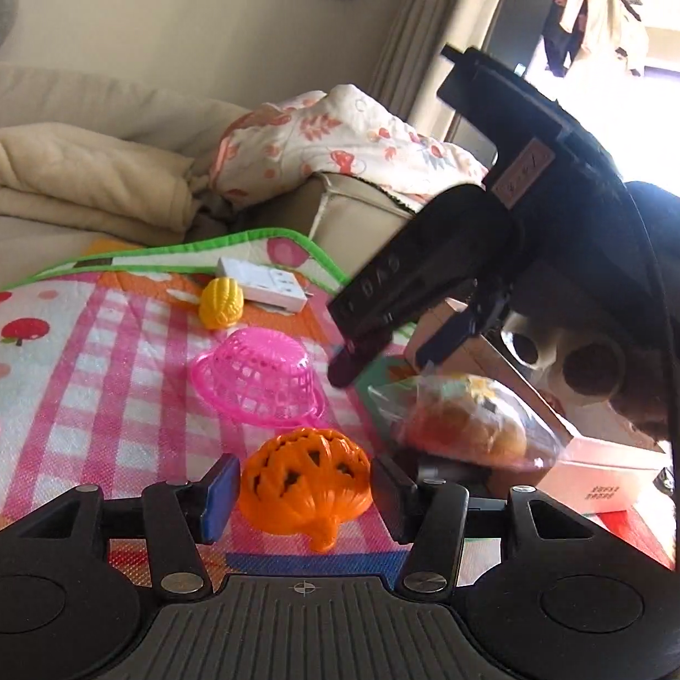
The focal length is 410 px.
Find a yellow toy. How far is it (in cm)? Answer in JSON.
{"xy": [220, 309], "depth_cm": 26.9}
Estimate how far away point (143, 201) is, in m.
0.500
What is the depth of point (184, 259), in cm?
36.9
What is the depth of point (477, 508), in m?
0.091
